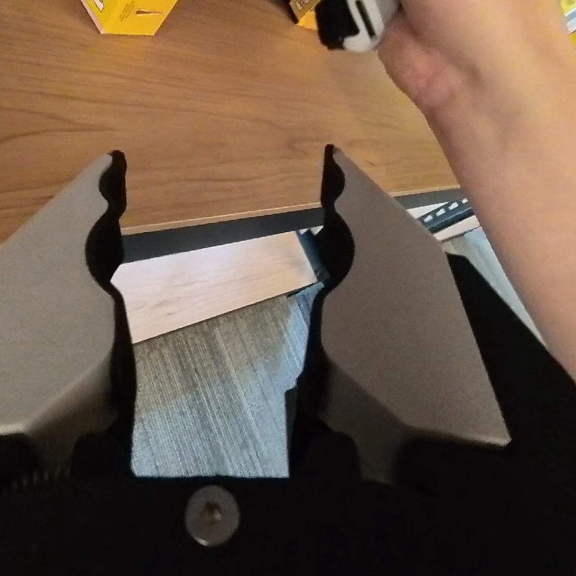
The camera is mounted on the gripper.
Range to the spot at pixel (503,23)?
170 millimetres
what depth is the spot at pixel (342,411) at
77 millimetres
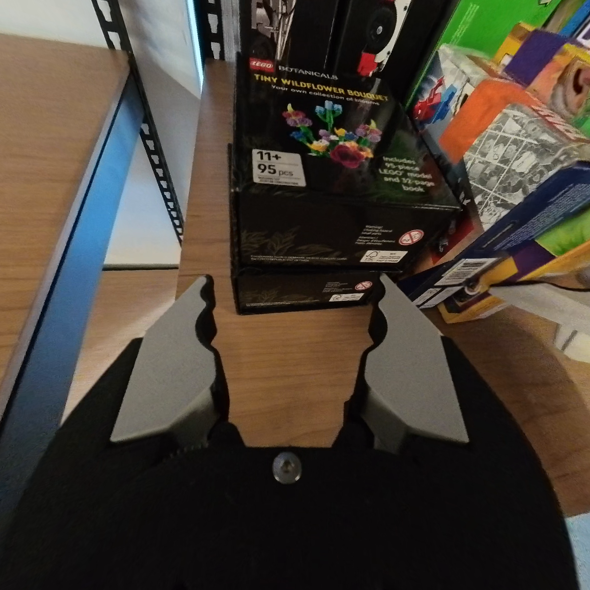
Range to the navy box seen at (526,217)?
128 millimetres
what depth is the spot at pixel (75,160) at
250 millimetres
